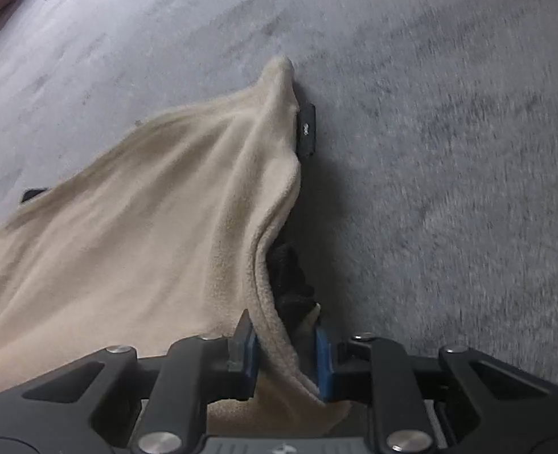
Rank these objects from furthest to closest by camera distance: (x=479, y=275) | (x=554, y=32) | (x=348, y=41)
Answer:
(x=348, y=41)
(x=554, y=32)
(x=479, y=275)

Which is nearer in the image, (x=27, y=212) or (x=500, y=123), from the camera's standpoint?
(x=500, y=123)

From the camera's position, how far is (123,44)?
1.353 feet

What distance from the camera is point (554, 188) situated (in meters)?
0.167

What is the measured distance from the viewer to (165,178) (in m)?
0.232

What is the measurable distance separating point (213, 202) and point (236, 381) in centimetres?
12.9

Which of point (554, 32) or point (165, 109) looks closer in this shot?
point (554, 32)

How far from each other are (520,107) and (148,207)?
8.28 inches

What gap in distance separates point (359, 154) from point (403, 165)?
0.086 feet

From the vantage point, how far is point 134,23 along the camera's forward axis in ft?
1.417

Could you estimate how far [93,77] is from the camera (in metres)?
0.409

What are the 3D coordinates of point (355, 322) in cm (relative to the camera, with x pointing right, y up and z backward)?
(3.4, -4.3, -18.4)

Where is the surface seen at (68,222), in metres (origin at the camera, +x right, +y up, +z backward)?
(-0.141, 0.002, -0.259)

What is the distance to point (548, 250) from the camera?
6.22 inches

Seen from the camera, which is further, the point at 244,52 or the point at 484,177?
the point at 244,52

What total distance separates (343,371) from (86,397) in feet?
0.181

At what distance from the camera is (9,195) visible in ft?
1.272

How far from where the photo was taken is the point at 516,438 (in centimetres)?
5.2

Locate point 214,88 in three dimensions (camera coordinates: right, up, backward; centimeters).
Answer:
(-4.9, 10.4, -30.3)

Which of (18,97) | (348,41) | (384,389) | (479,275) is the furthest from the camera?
(18,97)

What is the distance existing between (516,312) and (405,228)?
66 millimetres

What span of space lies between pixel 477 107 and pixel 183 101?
0.215 m

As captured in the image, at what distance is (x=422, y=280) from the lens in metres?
0.180
